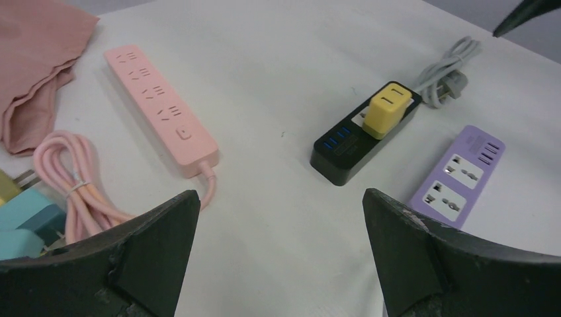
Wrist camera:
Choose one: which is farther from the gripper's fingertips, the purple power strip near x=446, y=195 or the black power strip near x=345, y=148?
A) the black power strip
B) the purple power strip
B)
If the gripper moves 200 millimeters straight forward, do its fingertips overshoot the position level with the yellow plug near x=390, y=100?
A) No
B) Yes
B)
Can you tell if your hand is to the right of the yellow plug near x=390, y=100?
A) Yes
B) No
B)
